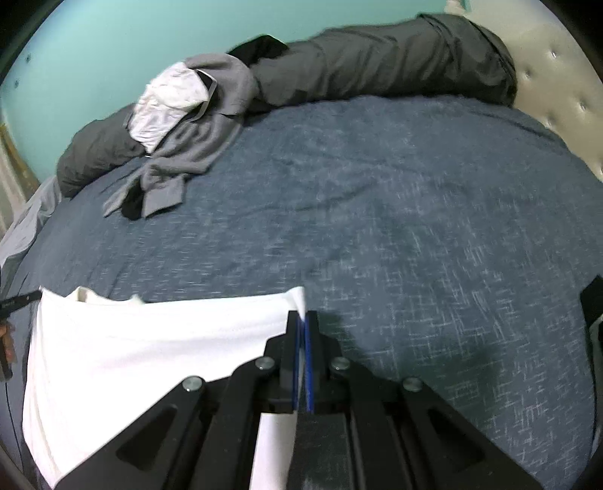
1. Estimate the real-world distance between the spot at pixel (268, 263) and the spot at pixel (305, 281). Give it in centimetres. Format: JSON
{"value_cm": 4.1}
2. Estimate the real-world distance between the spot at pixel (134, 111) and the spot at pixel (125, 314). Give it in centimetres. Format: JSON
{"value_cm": 69.2}
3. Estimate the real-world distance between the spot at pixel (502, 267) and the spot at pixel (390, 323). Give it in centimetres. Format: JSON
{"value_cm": 12.1}
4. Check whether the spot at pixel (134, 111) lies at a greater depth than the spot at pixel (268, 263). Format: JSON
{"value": true}
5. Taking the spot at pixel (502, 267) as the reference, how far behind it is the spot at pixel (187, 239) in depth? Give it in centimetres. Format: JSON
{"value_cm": 10.5}
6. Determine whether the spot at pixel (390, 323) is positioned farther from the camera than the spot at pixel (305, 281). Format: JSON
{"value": false}
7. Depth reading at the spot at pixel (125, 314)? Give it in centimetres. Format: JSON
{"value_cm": 18.1}
